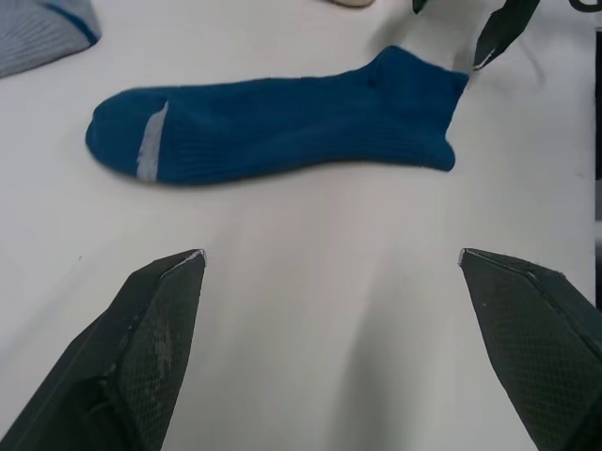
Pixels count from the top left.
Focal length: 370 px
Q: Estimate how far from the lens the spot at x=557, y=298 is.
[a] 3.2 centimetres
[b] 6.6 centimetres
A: [b] 6.6 centimetres
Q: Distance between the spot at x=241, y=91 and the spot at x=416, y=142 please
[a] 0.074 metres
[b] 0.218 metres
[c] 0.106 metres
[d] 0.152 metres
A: [c] 0.106 metres
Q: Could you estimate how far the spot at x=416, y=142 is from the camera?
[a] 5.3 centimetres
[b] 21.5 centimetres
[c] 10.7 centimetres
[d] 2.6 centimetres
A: [b] 21.5 centimetres
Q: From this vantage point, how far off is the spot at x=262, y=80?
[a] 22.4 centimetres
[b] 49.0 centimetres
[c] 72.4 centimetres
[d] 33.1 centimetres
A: [a] 22.4 centimetres
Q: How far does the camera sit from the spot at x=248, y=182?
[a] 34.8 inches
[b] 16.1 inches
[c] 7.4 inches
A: [c] 7.4 inches
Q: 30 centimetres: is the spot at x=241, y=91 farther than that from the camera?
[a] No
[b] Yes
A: [a] No
